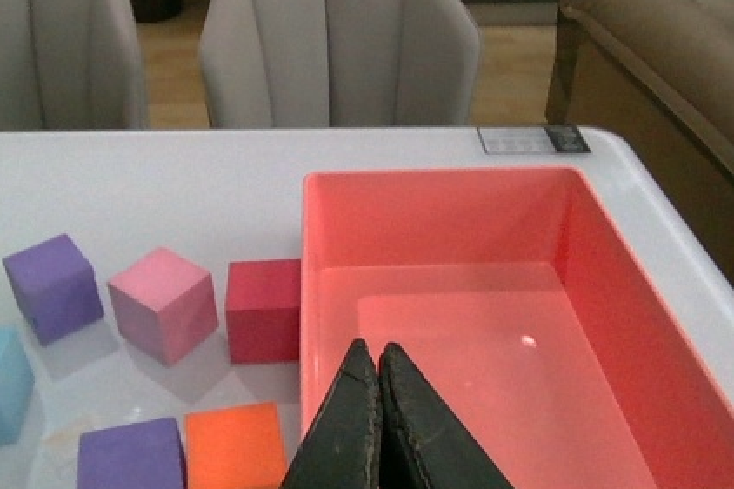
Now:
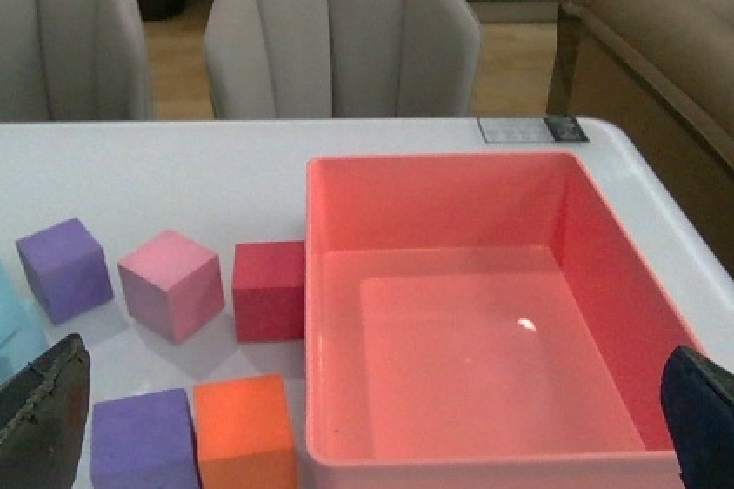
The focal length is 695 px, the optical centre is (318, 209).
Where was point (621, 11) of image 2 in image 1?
[622, 16]
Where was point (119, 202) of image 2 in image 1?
[111, 215]
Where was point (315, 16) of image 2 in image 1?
[312, 22]
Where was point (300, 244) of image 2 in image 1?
[295, 262]
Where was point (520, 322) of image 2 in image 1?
[523, 343]
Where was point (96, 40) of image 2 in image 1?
[90, 46]
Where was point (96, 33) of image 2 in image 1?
[90, 39]
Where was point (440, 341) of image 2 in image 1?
[440, 363]
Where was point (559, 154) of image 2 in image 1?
[561, 167]
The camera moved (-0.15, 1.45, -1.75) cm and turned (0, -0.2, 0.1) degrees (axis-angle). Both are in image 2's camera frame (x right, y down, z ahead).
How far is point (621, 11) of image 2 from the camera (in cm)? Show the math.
Match in image 1: (622, 16)
Lens distortion: small
Without the rotation = (622, 16) rotated by (0, 0.2, -0.1) degrees = (625, 15)
Parallax in x = 625 − 621 = 4 px, too small to triangulate
Depth by eye ≈ 150.3 cm
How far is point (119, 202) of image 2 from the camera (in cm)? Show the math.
Match in image 1: (111, 215)
Lens distortion: small
Without the rotation = (111, 215) rotated by (0, 0.2, -0.1) degrees = (114, 215)
Parallax in y = 215 − 202 = 13 px
Pixels from centre = 215 − 209 = 6 px
Depth = (focal length × move down − pixels from centre × move ahead) ÷ parallax = (695 × 1.45 − 6 × (-1.75)) ÷ 13 = (1007.75 − (-10.5)) ÷ 13 = 1018.25 ÷ 13 = 78.3 cm
